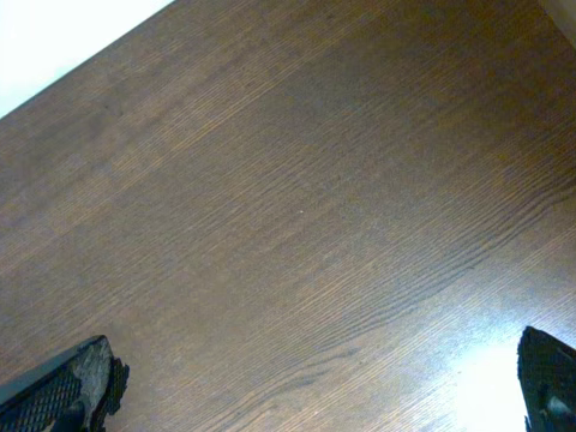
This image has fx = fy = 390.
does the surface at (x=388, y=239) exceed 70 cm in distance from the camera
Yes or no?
No
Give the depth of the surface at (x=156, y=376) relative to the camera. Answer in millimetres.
400 mm
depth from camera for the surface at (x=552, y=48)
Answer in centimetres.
39.9 cm
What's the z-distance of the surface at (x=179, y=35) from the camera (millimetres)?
430 mm
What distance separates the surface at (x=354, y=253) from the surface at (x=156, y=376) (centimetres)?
23.8 cm
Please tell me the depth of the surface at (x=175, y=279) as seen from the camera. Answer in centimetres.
40.7 cm
